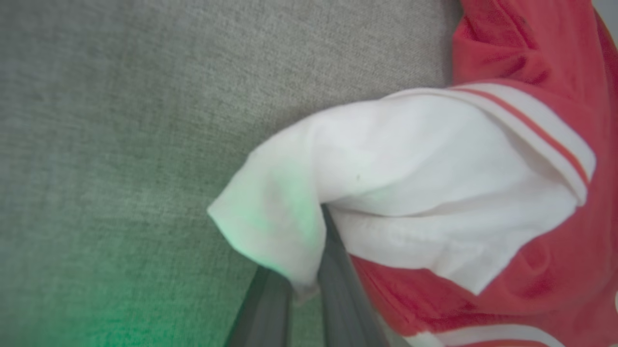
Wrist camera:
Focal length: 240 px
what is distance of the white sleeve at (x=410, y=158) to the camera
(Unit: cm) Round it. 8 cm
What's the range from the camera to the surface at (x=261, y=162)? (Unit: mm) 70 mm
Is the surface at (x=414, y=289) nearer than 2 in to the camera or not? No
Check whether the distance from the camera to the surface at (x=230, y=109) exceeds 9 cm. No
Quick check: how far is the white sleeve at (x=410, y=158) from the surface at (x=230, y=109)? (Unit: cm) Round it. 6 cm
